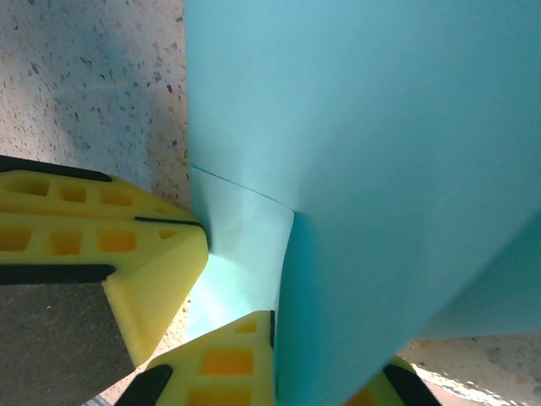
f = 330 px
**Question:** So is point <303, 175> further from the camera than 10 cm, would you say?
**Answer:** No

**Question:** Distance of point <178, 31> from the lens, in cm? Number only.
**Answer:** 8.7

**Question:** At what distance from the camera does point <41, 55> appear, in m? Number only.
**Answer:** 0.130

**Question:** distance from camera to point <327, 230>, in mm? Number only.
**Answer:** 83

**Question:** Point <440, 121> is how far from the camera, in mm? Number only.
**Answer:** 61

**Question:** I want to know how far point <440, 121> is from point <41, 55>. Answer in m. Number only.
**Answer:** 0.147

